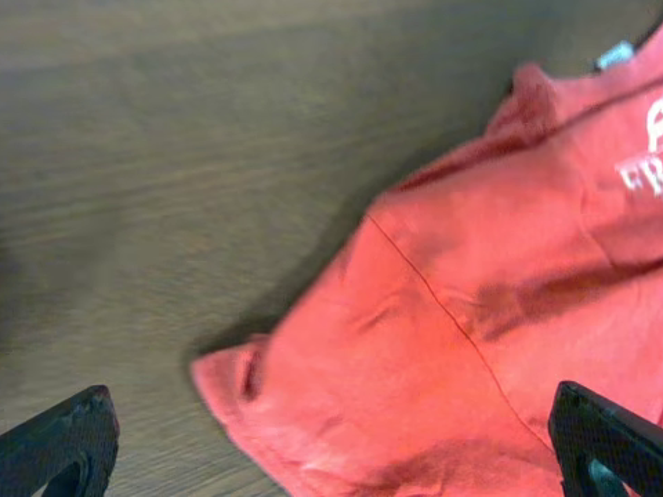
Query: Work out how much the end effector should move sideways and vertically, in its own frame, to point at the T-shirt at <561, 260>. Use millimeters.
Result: right by 131 mm and down by 48 mm
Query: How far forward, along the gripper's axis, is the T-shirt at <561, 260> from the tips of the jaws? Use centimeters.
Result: 16.0 cm
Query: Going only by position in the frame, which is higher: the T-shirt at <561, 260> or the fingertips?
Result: the T-shirt at <561, 260>
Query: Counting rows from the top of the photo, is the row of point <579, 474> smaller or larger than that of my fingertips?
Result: larger
